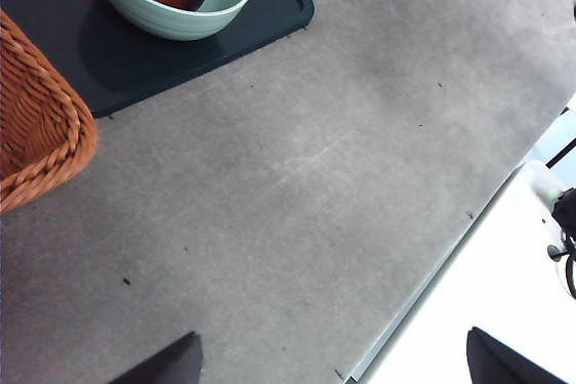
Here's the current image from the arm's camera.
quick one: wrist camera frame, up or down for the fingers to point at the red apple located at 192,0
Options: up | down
up
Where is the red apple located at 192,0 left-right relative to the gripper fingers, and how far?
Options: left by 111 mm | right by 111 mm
left by 111 mm
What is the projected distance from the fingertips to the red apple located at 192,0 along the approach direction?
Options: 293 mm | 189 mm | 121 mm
293 mm
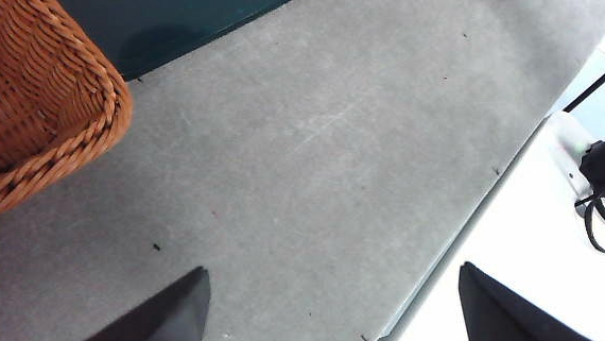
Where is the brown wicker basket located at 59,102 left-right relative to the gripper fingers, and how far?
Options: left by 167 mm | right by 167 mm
left by 167 mm
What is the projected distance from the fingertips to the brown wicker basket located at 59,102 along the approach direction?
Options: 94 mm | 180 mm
180 mm
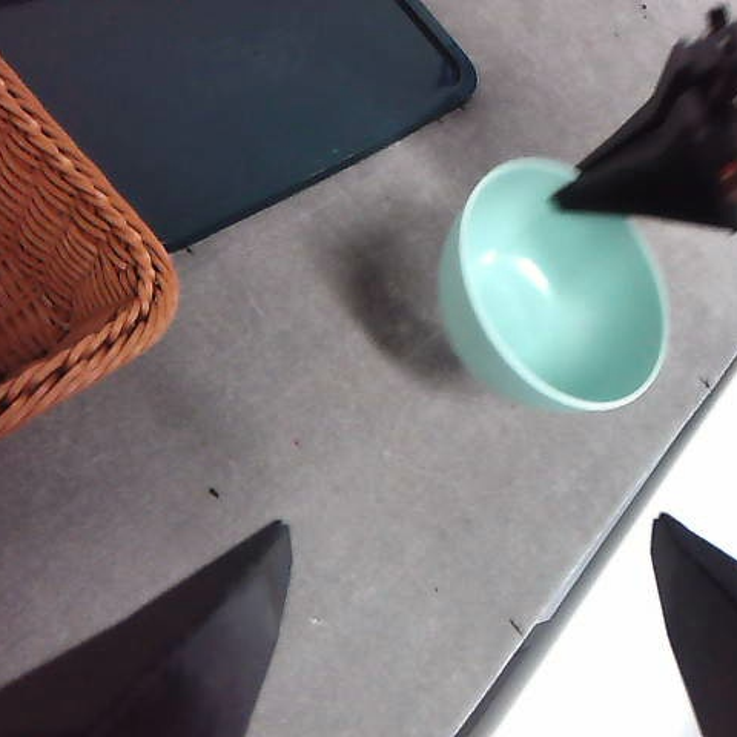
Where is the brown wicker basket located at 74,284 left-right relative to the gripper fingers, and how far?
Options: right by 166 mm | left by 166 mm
left by 166 mm
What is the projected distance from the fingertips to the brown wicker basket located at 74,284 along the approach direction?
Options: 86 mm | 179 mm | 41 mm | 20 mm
179 mm
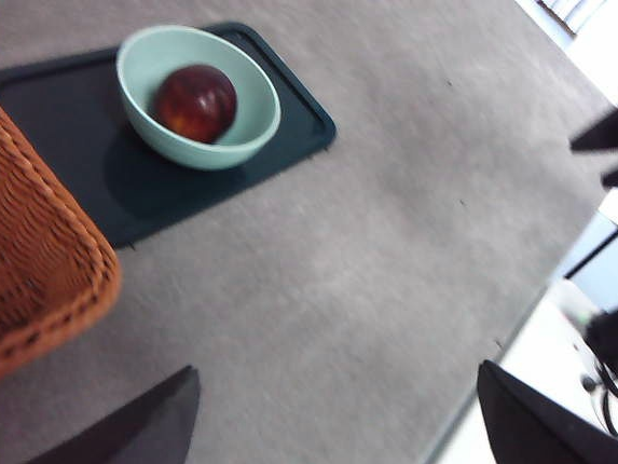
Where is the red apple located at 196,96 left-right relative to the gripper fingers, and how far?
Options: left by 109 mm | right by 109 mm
left by 109 mm
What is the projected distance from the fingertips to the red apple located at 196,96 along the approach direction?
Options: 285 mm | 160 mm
285 mm
